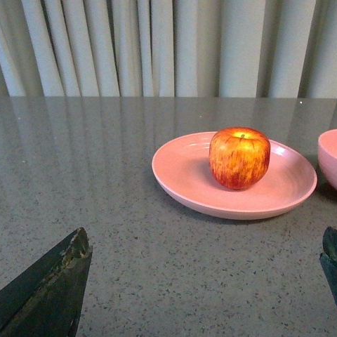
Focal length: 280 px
width (the apple at (240, 157)): 0.065 meters
closest to lens, the plate at (182, 176) or the apple at (240, 157): The apple
